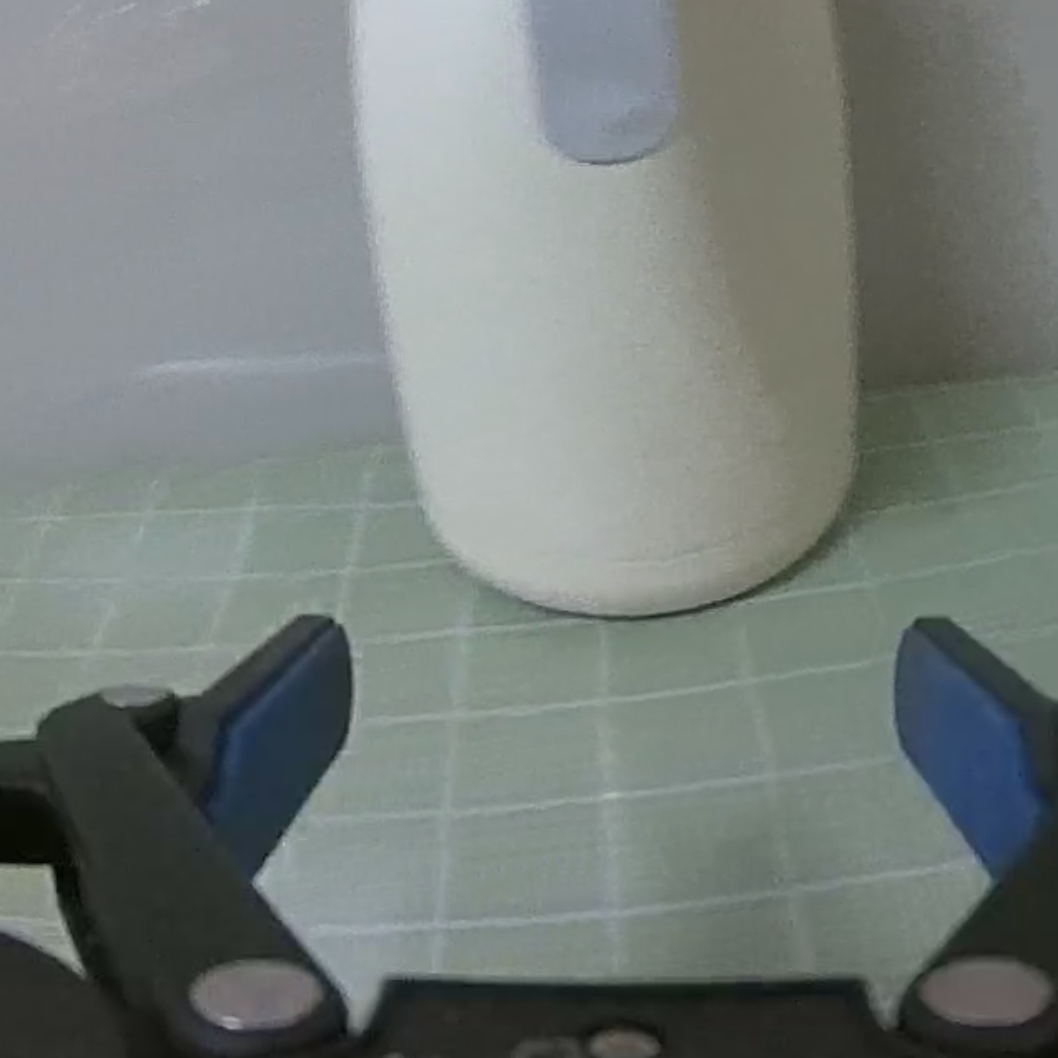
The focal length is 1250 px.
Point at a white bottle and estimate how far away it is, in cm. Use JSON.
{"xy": [594, 69], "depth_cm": 21.5}
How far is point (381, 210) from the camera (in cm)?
30.7
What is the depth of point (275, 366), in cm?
43.3
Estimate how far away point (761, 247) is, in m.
0.289
